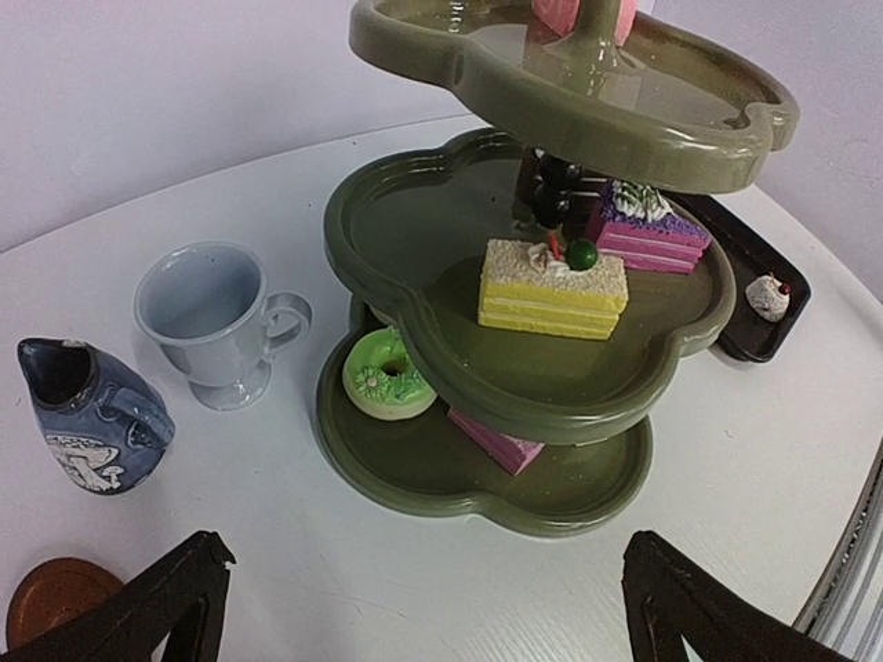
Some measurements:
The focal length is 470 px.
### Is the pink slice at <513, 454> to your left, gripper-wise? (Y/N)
N

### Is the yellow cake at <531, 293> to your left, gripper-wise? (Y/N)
N

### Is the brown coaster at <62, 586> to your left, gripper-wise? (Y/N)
Y

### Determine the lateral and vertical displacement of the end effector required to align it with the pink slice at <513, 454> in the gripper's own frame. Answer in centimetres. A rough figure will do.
6 cm to the right, 11 cm down

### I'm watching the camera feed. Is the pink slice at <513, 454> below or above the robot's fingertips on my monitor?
above

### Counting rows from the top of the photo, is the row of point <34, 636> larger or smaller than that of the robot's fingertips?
larger

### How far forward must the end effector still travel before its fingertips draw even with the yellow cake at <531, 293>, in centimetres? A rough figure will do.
13 cm

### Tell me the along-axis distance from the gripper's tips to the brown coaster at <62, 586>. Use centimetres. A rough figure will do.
5 cm

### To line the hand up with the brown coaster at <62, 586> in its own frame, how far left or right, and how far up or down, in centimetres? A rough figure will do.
23 cm to the left, 15 cm down

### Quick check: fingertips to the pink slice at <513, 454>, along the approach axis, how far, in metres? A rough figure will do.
0.17 m

